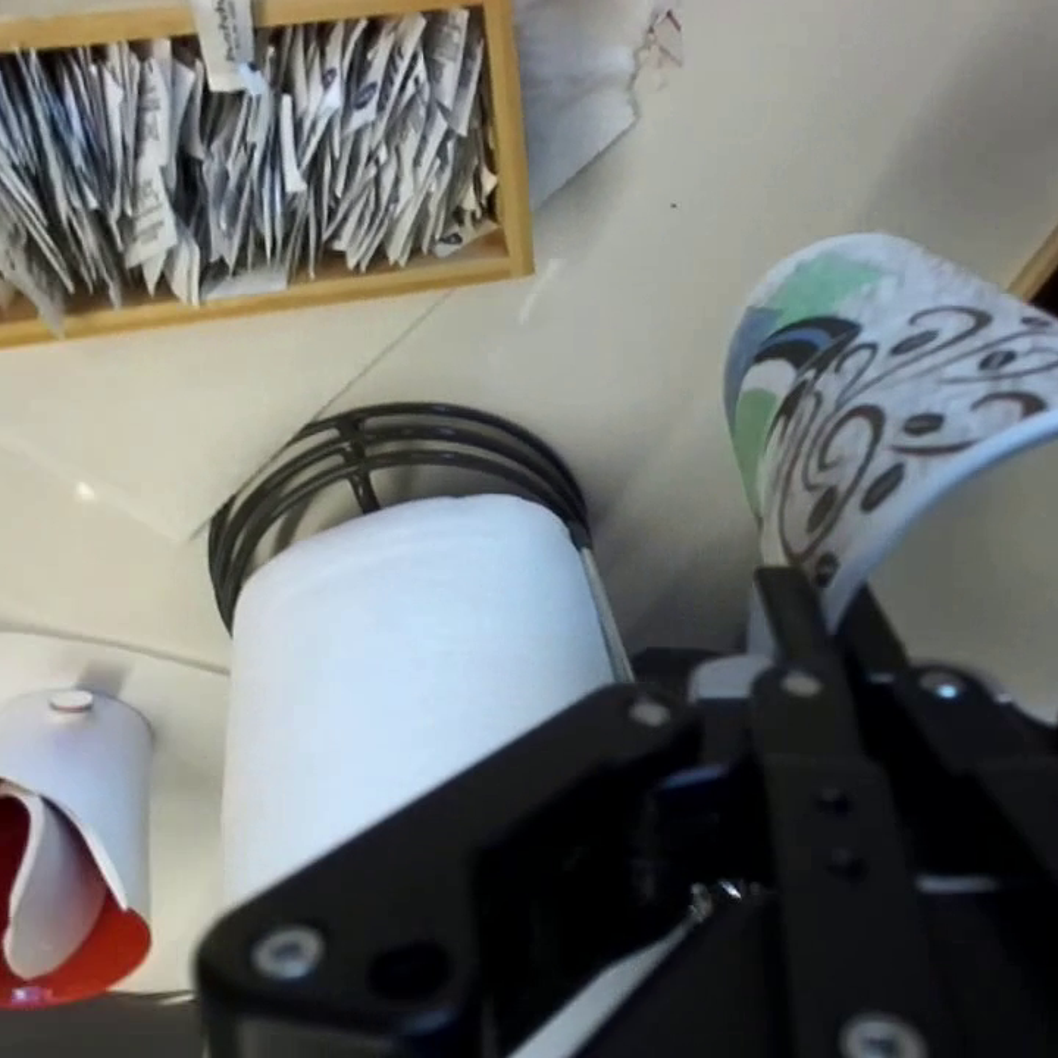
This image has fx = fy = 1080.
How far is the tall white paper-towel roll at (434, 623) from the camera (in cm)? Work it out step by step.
Actual span ≈ 14.5 cm
Edges: (227, 747), (570, 542)
Span in pixels = √((570 - 227)² + (747 - 542)²) = 400 px
Depth = focal length × actual span / span in pixels = 1080 × 14.5 / 400 = 39.1 cm
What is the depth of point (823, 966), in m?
0.07
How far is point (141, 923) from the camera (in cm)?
51.1
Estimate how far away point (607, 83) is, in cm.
36.9
